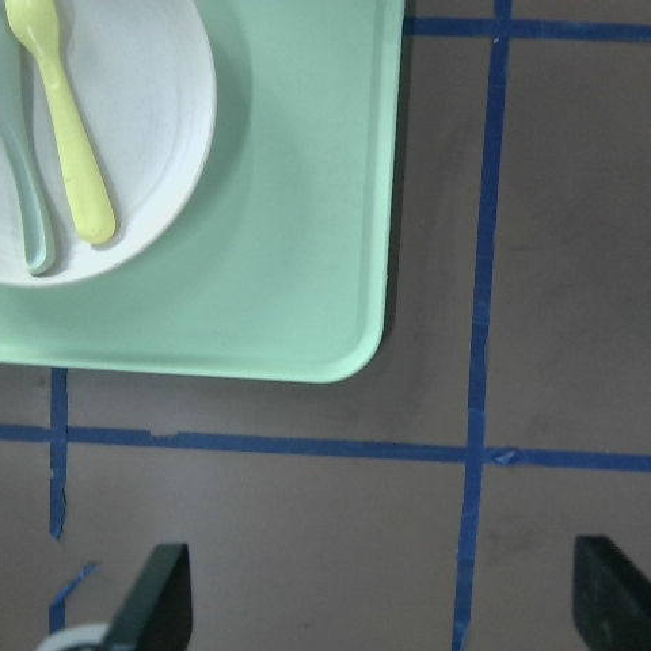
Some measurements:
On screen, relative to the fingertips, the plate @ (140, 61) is higher.
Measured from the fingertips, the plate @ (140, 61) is 297 millimeters away.
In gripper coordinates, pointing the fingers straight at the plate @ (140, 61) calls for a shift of 118 millimeters to the left and 183 millimeters up.
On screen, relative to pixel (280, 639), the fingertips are higher.
